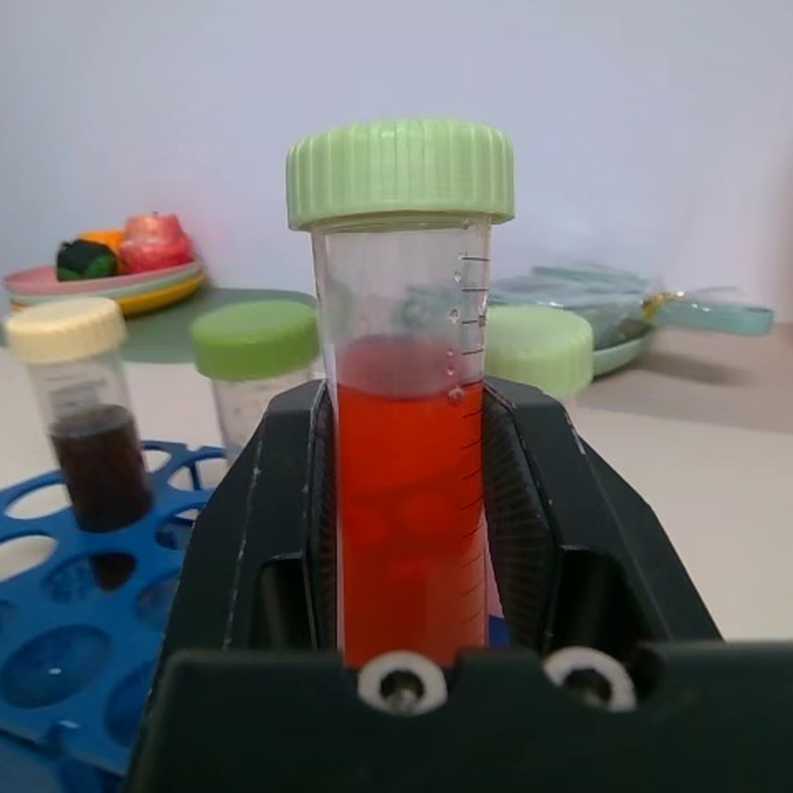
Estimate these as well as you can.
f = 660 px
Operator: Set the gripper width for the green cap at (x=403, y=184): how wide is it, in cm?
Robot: 1 centimetre.
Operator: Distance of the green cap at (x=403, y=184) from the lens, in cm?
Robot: 8 centimetres.
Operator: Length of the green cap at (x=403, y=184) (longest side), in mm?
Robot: 30 millimetres.
